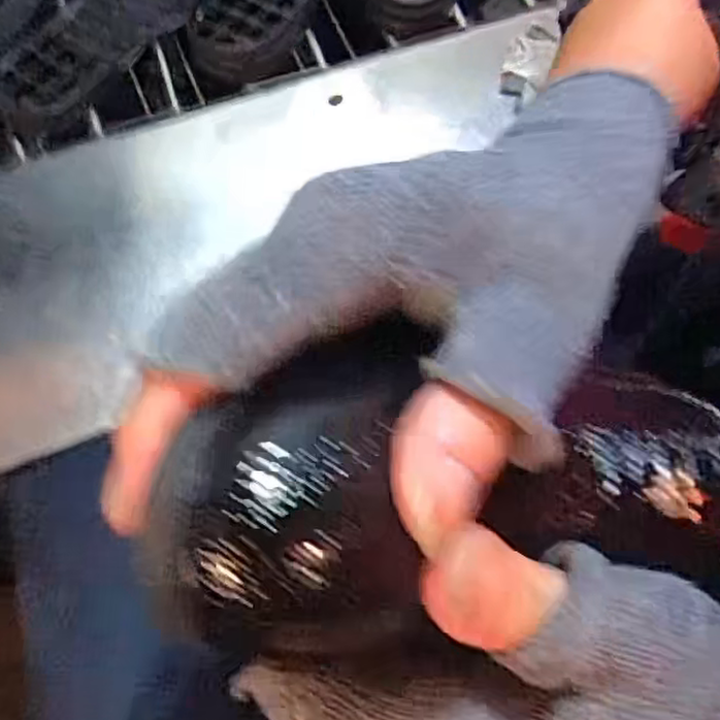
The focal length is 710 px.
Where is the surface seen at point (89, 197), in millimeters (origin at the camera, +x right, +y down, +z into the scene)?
(-200, -119, 507)

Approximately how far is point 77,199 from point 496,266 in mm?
417

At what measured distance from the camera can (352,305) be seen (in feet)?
0.549

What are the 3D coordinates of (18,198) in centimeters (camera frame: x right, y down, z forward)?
(-24.7, -11.5, 49.3)

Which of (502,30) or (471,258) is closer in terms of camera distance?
(471,258)

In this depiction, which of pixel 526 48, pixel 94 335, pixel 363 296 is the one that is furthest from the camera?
pixel 526 48

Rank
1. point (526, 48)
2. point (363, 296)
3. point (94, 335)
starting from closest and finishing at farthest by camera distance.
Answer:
1. point (363, 296)
2. point (94, 335)
3. point (526, 48)

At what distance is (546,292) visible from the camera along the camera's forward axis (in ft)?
0.575

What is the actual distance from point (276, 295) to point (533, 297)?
63 mm

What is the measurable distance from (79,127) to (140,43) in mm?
98

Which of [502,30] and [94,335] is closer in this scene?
[94,335]

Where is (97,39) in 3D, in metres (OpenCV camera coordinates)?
(-0.225, -0.271, 0.585)

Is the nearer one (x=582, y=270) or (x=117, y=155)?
(x=582, y=270)

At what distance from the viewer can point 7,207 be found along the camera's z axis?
490 millimetres

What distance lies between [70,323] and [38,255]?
2.10 inches

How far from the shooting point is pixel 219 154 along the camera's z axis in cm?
54.1

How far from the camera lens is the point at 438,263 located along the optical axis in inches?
6.89

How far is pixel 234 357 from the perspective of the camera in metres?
0.152

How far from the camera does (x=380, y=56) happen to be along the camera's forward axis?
22.01 inches

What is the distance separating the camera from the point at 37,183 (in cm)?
49.8

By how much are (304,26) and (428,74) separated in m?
0.115

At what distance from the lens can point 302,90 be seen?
1.795 feet

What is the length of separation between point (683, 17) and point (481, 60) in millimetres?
309
